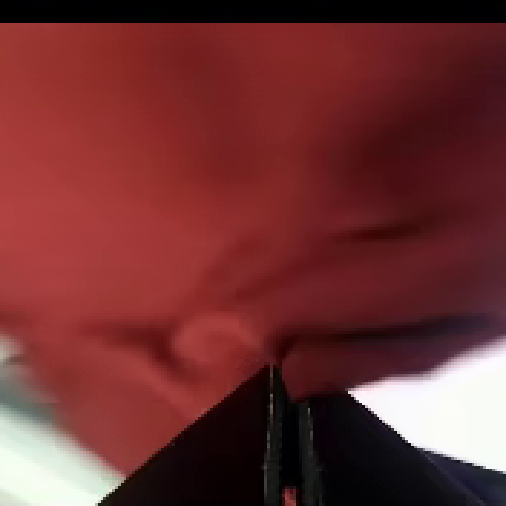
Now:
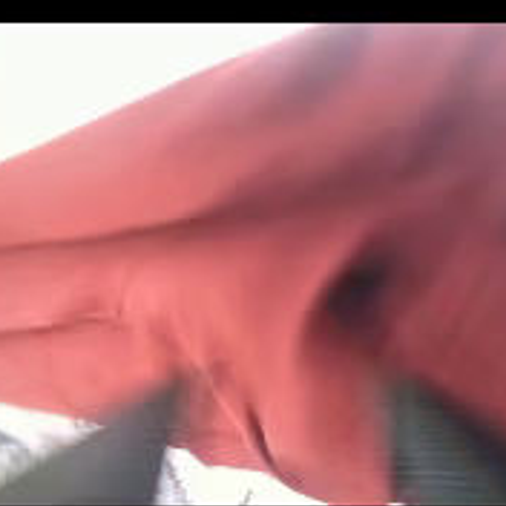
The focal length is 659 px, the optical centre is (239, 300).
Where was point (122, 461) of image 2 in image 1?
on the gripper
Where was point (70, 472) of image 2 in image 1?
on the gripper
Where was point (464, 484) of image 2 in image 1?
on the gripper
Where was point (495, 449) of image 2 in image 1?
on the gripper
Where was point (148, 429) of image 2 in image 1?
on the gripper
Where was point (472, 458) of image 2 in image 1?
on the gripper
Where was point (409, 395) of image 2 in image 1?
on the gripper
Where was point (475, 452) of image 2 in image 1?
on the gripper
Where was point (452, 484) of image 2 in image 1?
on the gripper
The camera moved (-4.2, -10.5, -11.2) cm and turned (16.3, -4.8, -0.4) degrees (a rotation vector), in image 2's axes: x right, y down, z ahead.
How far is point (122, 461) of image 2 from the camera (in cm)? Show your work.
Same point in image 1: it moves with the camera, so can't triangulate
Estimated depth ≈ 11.2 cm
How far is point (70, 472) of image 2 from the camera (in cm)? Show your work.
Same point in image 1: it moves with the camera, so can't triangulate
Estimated depth ≈ 10.4 cm
